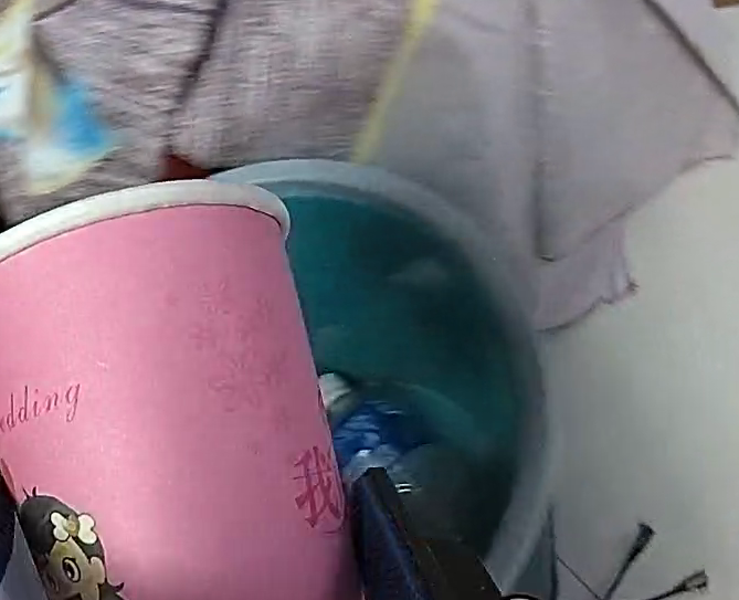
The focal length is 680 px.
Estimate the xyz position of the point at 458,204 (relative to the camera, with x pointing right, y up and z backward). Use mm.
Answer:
(58, 59, -423)

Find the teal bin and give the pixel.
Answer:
(457, 309)

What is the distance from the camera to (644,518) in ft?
1.958

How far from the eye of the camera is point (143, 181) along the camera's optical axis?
303 mm

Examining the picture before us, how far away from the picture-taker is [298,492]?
9.9cm

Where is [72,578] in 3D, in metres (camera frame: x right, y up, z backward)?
(-0.043, -0.043, -0.089)

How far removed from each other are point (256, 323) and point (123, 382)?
0.072ft

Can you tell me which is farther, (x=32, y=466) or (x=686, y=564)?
(x=686, y=564)

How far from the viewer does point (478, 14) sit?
329mm

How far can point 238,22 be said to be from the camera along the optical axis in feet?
0.935

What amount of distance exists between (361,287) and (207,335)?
10.34 inches

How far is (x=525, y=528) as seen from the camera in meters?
0.216

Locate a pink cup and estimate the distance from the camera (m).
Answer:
[158,442], 0.089 m

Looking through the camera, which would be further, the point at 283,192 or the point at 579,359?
the point at 579,359

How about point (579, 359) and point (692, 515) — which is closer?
point (692, 515)

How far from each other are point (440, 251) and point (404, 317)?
0.292 ft

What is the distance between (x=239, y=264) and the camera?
10.1cm

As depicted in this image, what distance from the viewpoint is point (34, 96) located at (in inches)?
10.99

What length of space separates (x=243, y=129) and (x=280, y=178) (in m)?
0.028
